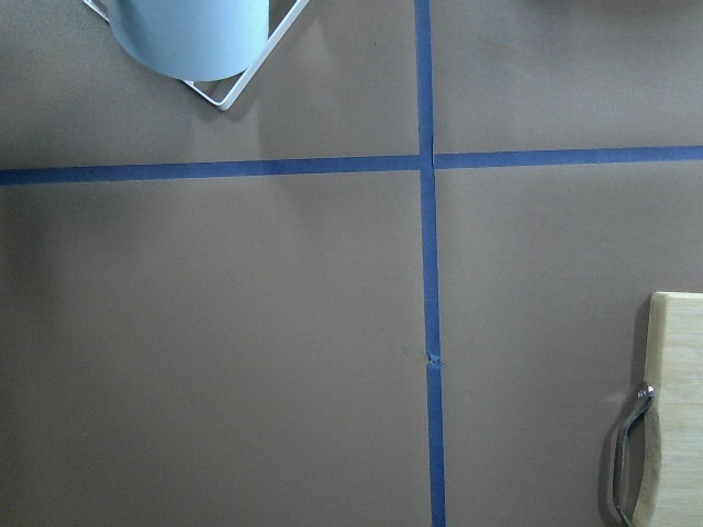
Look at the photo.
<question>depth of pixel (335, 305)</question>
<answer>345 mm</answer>
<question>depth of pixel (666, 278)</question>
<answer>350 mm</answer>
<question>depth of pixel (14, 407)</question>
<answer>342 mm</answer>
